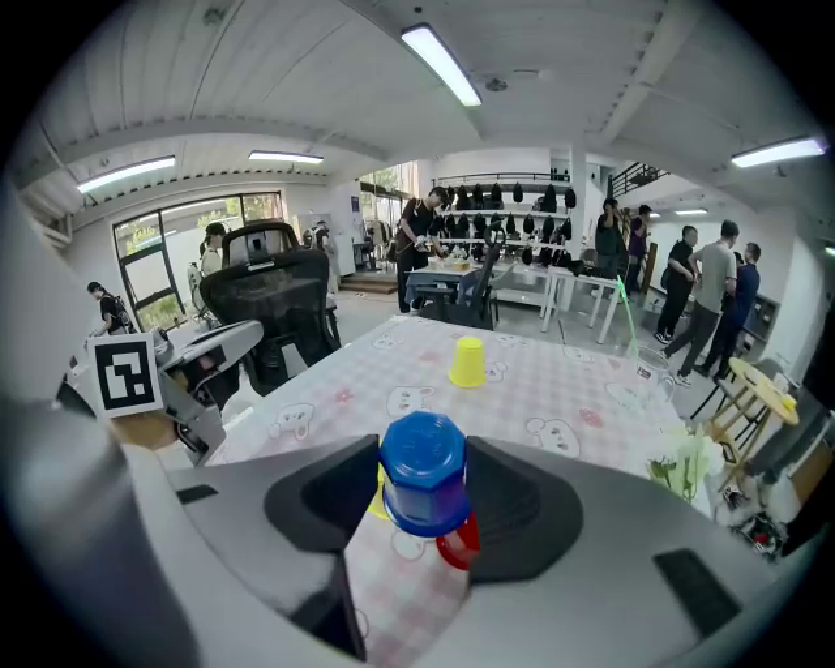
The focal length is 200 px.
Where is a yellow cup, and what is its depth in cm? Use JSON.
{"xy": [467, 367], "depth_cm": 34.6}
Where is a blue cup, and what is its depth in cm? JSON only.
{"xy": [427, 488], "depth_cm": 8.1}
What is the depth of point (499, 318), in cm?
264.3
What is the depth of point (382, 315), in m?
3.074
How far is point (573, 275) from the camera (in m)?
1.751
